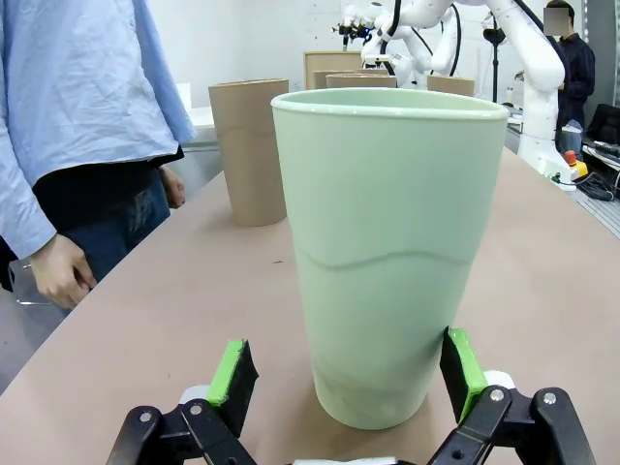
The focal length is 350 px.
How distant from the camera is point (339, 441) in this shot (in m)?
0.17

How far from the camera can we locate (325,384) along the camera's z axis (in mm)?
161

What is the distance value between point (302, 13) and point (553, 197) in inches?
135.19

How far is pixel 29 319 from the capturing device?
1.52 m

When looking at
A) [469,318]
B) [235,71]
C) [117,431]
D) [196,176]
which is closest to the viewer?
[117,431]

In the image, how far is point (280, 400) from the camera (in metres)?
0.19

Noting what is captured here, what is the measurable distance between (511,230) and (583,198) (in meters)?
0.74

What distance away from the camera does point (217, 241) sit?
0.36 m

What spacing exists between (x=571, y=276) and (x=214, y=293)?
337 millimetres

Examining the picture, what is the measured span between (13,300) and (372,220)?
250.8cm

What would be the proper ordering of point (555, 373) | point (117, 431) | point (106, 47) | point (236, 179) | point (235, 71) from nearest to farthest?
point (117, 431)
point (555, 373)
point (236, 179)
point (106, 47)
point (235, 71)

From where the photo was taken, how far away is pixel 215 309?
0.871 ft

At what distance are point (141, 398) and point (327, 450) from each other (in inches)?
4.66

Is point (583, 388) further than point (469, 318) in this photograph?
No

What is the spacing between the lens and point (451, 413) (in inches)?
6.86

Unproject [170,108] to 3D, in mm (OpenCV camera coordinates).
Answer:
(-254, -238, 576)

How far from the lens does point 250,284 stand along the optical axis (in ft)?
0.97

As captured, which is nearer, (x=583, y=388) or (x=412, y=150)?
(x=412, y=150)

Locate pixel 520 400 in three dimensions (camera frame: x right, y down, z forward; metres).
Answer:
(0.062, 0.048, 0.083)

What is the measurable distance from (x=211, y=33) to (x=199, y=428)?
2.87 meters

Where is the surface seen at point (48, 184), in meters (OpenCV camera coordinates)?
(-0.383, -0.079, 0.411)

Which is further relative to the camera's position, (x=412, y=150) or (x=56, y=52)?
(x=56, y=52)

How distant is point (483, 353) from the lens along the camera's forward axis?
0.21 metres
